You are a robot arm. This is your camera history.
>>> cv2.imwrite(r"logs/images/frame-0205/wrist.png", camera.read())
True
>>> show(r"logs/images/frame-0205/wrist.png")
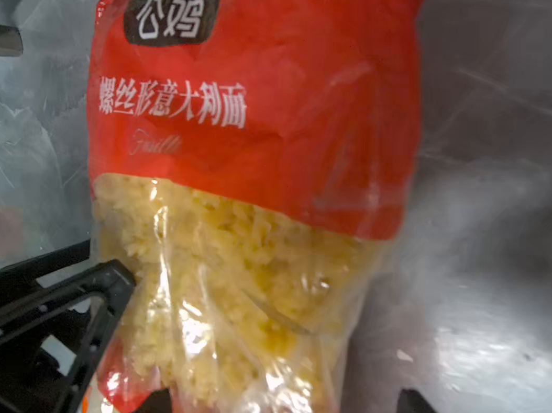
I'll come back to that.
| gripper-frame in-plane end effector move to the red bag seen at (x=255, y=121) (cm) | 0.6 left / 6.2 up |
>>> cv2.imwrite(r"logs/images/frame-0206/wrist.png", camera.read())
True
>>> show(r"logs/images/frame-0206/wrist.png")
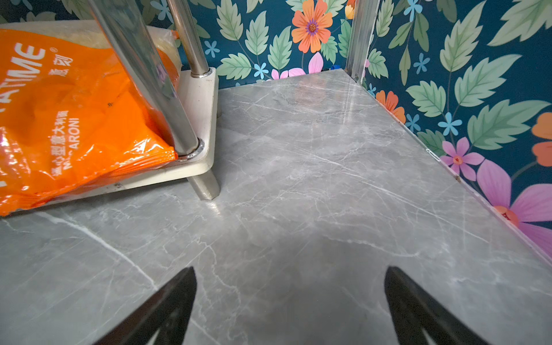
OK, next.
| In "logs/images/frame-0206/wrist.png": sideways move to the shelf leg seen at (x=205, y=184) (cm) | 8.5 left |
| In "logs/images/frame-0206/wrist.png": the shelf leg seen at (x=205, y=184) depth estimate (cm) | 20.3 |
